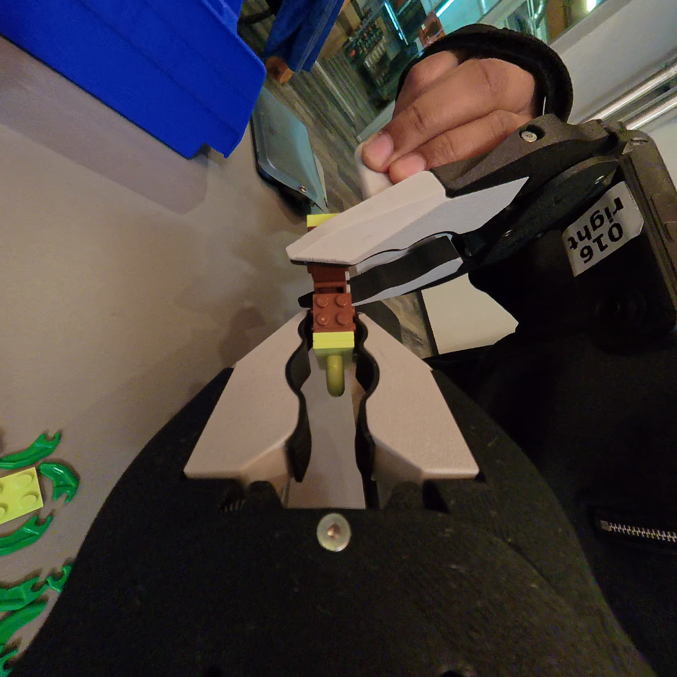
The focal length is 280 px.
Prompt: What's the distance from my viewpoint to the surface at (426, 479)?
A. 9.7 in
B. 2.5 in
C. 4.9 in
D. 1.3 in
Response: B

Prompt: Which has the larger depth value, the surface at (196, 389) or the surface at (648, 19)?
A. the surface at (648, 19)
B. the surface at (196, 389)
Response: A

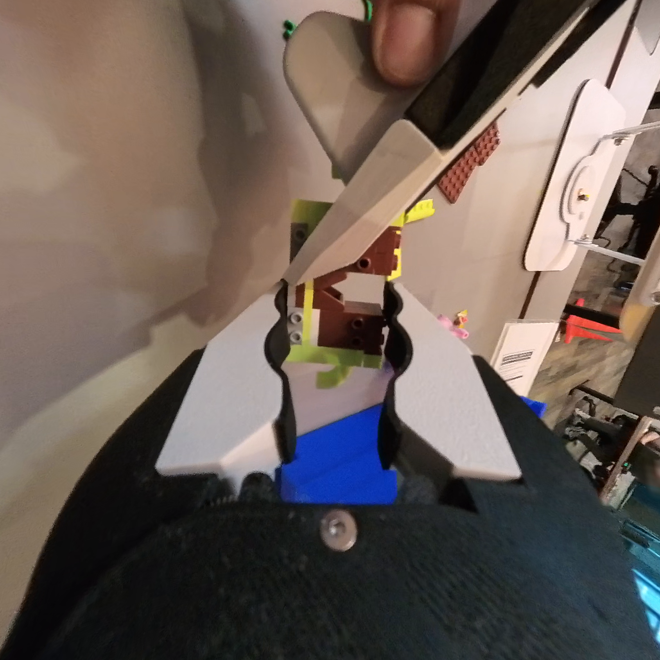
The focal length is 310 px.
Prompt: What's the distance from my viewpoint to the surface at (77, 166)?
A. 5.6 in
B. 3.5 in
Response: A

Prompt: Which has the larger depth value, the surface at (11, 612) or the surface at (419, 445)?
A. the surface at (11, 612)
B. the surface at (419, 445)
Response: A

